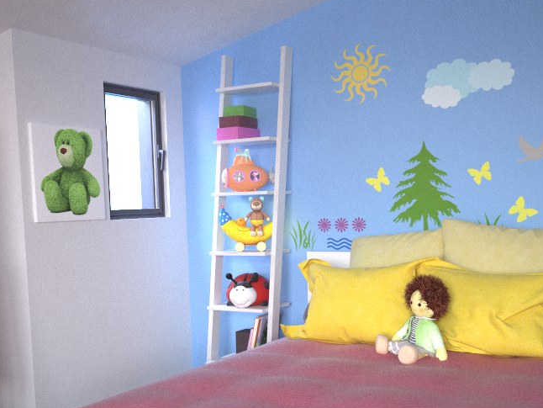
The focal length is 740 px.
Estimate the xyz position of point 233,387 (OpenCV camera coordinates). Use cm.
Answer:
(-13, 60, 240)

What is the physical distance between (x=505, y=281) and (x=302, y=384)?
948mm

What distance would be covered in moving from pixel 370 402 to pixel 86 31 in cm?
226

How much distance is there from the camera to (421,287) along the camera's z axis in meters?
2.76

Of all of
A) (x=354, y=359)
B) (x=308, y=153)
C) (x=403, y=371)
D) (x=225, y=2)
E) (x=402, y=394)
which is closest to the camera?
(x=402, y=394)

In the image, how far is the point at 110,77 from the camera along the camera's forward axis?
3816 mm

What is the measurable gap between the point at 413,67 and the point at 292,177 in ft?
2.70

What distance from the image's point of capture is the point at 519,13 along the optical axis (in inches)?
134

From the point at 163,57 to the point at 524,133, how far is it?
1.91 meters

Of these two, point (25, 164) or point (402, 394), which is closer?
point (402, 394)

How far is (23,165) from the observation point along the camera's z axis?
3297mm

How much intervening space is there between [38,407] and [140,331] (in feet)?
2.55

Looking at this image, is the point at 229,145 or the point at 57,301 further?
the point at 229,145

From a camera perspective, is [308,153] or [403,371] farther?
[308,153]

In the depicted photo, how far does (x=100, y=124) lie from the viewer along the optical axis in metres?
3.74

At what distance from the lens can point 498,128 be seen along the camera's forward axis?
3.45 metres

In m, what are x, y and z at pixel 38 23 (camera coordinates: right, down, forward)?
(-1.01, -0.77, 3.31)

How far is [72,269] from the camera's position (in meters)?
3.52

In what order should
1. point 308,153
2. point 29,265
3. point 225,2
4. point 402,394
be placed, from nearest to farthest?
1. point 402,394
2. point 29,265
3. point 225,2
4. point 308,153

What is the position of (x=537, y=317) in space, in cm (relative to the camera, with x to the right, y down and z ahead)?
(98, 42, 273)

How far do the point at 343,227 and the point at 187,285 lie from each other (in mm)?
1045

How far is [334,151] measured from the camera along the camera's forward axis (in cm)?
385

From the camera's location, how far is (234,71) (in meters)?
4.15
